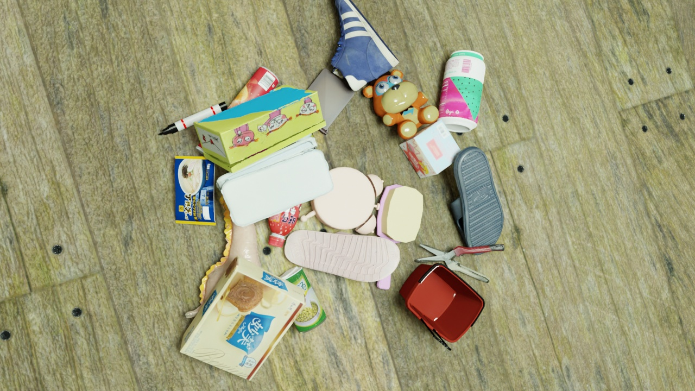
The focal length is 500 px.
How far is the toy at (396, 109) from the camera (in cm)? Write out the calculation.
Opposite edges: (384, 74), (431, 123)
Actual size parallel to the image plane ≈ 14.7 cm
Apparent size = √((431 - 384)² + (123 - 74)²) = 68 px
Depth = focal length · actual size / apparent size = 500 · 14.7 / 68 = 108.1 cm
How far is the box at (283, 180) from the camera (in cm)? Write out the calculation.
Opposite edges: (227, 208), (328, 164)
Actual size parallel to the image plane ≈ 21.3 cm
Apparent size = √((328 - 227)² + (208 - 164)²) = 110 px
Depth = focal length · actual size / apparent size = 500 · 21.3 / 110 = 96.8 cm
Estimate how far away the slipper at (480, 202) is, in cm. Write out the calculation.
Opposite edges: (461, 150), (489, 245)
Actual size parallel to the image plane ≈ 22.0 cm
Apparent size = √((489 - 461)² + (245 - 150)²) = 99 px
Depth = focal length · actual size / apparent size = 500 · 22.0 / 99 = 111.1 cm
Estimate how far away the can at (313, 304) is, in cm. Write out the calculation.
Opposite edges: (286, 271), (314, 328)
Actual size parallel to the image plane ≈ 13.0 cm
Apparent size = √((314 - 286)² + (328 - 271)²) = 64 px
Depth = focal length · actual size / apparent size = 500 · 13.0 / 64 = 101.6 cm
